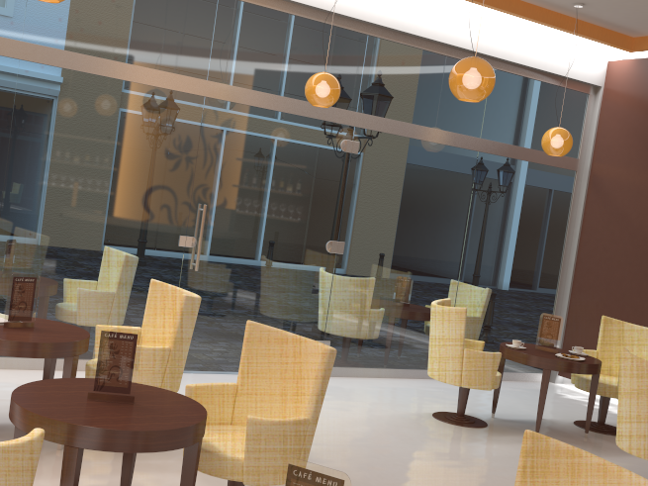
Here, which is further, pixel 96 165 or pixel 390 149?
pixel 390 149

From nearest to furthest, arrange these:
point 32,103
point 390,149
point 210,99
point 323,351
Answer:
point 323,351 < point 32,103 < point 210,99 < point 390,149

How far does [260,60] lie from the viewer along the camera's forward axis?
8.00 meters

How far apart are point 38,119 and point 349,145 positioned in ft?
10.0

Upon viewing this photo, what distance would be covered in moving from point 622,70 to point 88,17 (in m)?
6.13

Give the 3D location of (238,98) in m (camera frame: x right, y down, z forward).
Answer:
(-0.77, -1.31, 7.92)

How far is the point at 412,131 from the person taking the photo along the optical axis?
903cm

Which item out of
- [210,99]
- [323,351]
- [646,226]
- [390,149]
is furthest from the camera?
[646,226]

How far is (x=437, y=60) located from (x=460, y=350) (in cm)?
327

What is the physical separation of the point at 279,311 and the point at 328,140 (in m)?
1.72

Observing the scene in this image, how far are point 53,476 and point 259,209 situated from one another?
12.7 ft

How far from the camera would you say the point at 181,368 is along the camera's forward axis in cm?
562

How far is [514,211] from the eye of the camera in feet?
32.6

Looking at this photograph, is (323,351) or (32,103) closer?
(323,351)

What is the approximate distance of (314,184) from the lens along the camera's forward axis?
8.47 m

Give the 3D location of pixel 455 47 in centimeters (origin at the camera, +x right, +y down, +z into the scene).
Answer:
(135, -202, 916)

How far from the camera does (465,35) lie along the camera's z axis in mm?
9164

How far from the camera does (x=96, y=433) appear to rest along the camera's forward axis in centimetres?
347

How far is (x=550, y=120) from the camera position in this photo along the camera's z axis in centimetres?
1009

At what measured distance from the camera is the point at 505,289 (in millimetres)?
10002

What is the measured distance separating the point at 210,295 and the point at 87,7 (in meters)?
2.72

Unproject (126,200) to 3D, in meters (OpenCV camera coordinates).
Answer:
(-1.70, -0.37, 7.45)

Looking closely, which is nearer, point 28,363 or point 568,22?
point 28,363
